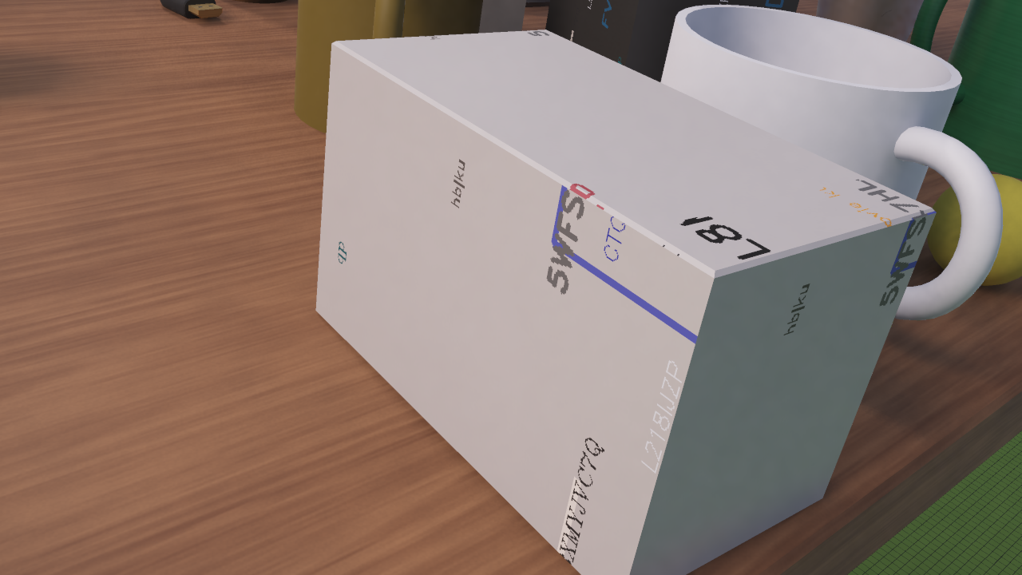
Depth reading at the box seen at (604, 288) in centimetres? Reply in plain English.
17 cm or so.
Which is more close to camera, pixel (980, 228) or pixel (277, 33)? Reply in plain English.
pixel (980, 228)
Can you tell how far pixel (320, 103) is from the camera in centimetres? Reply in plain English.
Roughly 38 cm.
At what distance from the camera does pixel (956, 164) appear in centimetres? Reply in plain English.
It's roughly 26 cm from the lens.
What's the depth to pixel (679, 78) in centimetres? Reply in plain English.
Its depth is about 29 cm.
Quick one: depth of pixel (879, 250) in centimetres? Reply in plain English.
Around 19 cm.
